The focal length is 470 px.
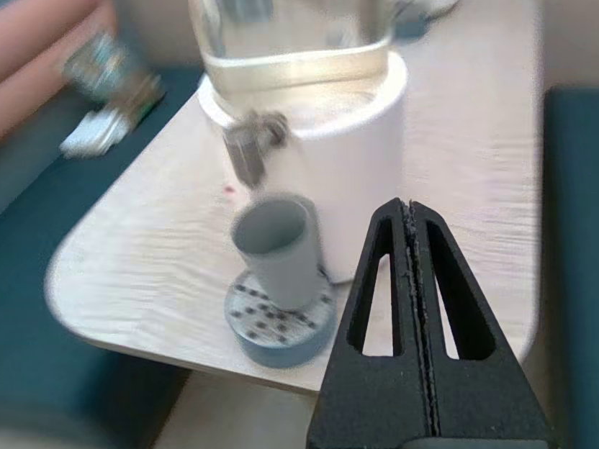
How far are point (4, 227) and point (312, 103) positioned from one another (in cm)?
113.9

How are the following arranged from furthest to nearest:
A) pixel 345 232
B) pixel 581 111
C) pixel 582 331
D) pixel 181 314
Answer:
pixel 581 111
pixel 582 331
pixel 181 314
pixel 345 232

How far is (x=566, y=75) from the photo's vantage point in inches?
49.73

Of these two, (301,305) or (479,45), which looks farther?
(479,45)

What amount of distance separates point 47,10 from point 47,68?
15.5 cm

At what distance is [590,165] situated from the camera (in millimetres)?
1012

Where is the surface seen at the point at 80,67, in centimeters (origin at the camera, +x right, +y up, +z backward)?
(-60.6, 43.9, -140.2)

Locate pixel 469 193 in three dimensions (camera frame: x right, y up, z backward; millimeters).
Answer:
(242, 45, -635)

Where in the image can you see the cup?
(278, 250)

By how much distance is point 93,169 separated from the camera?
136.8 cm

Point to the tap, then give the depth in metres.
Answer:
(251, 145), 0.395 metres

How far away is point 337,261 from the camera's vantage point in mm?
536

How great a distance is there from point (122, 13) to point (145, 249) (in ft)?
4.102

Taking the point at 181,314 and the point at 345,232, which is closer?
the point at 345,232

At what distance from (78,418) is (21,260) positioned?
444 millimetres

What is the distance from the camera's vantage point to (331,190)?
1.522 ft

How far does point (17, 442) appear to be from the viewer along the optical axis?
1.337 metres

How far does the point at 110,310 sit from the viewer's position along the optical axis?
62.0 cm

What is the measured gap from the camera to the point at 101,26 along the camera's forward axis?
4.957 feet
